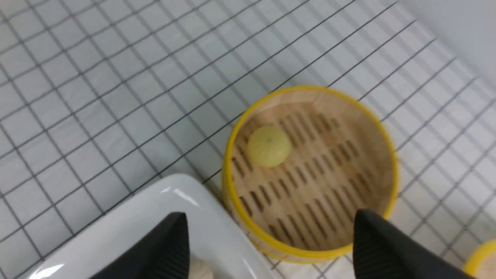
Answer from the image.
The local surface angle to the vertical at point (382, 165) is 28°.
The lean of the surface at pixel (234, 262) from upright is 82°.
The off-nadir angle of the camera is 25°.
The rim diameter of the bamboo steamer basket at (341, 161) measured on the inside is 216 millimeters.
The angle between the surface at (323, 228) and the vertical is 82°.
